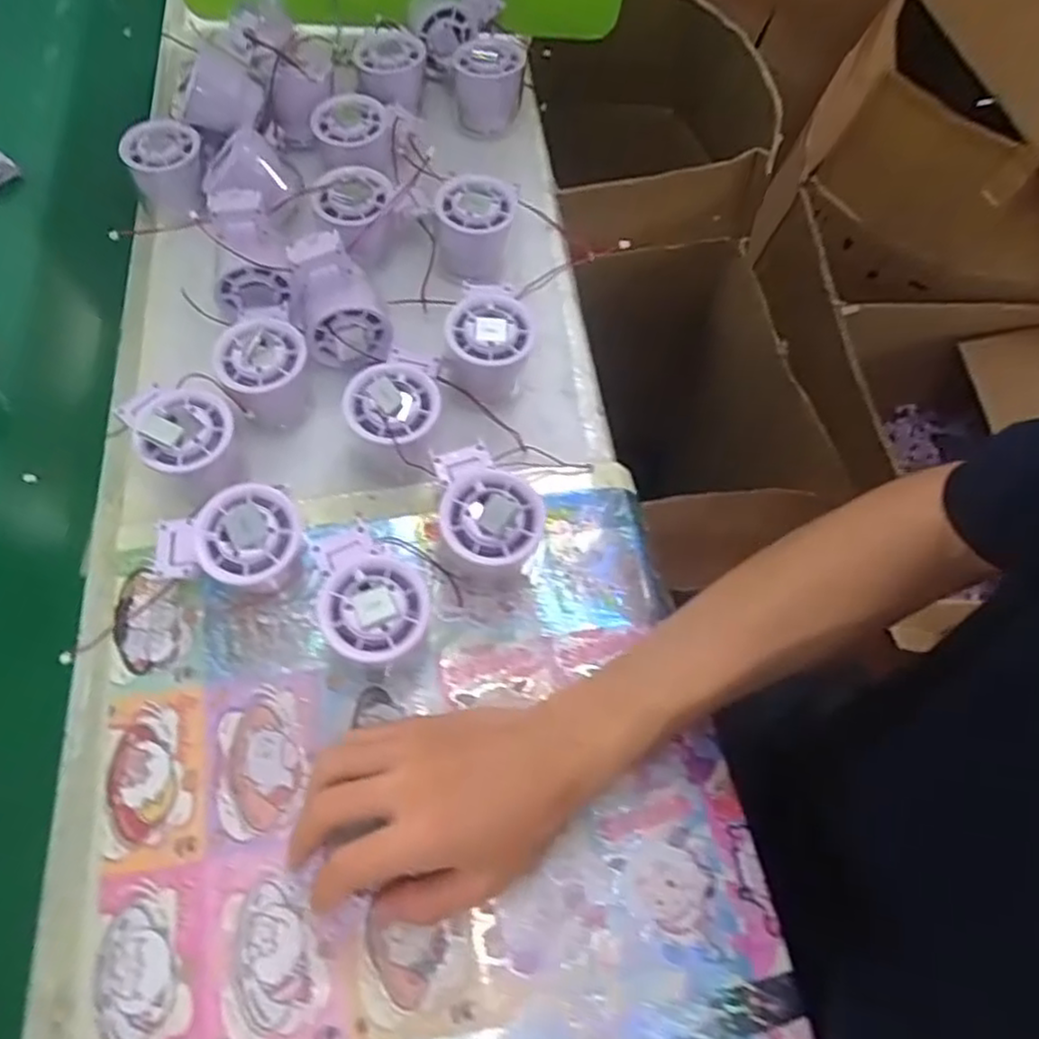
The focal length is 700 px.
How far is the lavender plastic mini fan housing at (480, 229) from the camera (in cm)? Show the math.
Endpoints: (475, 174), (475, 284)
True size ~ 8.1 cm
Size in pixels = 284 - 174 = 110 px
Distance = focal length * true size / size in pixels = 700 * 8.1 / 110 = 51.5 cm
